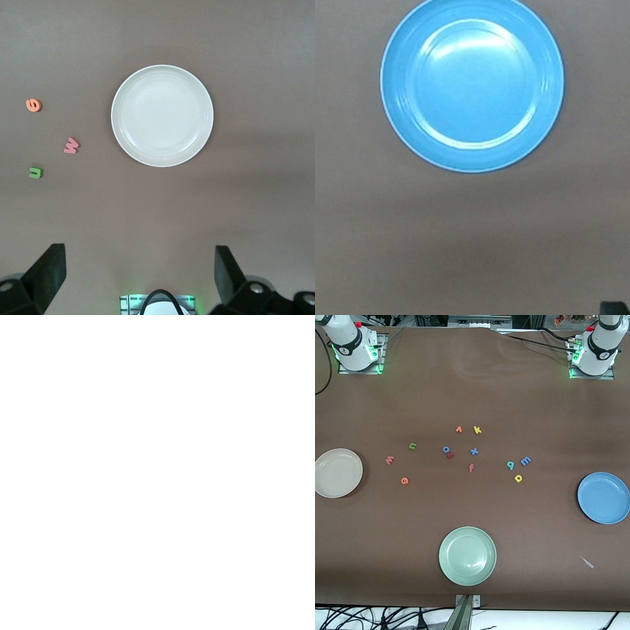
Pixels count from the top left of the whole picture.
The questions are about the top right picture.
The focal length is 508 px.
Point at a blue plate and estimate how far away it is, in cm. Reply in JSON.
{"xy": [474, 80], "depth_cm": 56.1}
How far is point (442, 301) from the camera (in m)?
0.59
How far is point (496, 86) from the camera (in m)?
0.56
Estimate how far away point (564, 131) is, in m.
0.57
